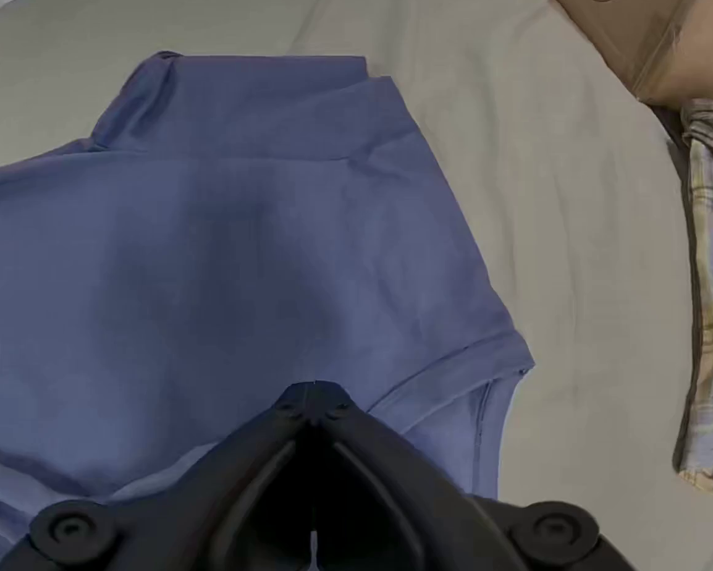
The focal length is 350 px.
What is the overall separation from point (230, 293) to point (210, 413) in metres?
0.063

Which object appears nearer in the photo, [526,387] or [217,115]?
[526,387]

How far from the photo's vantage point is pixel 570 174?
0.727ft

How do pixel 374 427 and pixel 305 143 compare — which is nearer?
pixel 374 427

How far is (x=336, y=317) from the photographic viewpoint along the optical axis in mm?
179

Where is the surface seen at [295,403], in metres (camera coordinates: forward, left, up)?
(0.096, 0.017, -0.034)

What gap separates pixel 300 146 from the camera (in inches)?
7.98

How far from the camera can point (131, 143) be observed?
0.193 m

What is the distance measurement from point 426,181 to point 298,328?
0.374 feet

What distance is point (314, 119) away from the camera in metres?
0.207

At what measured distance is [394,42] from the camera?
25.8 cm

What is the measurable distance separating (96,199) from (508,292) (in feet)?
0.849

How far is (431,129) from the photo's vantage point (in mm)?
223

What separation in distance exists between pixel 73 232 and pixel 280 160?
144 millimetres

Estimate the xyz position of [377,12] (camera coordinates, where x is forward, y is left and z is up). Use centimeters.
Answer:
(27.7, -2.9, 26.9)

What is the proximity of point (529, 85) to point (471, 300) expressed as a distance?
0.215 meters

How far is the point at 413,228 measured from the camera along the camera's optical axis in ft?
0.634

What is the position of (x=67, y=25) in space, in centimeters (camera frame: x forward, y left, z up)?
(27.5, 39.9, 35.5)

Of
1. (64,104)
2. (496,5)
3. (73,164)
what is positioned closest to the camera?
(73,164)

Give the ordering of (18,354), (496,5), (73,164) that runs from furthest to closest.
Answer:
(496,5)
(73,164)
(18,354)

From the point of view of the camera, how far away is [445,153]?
21.6cm

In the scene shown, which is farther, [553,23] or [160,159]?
[553,23]

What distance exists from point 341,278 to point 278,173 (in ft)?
0.242
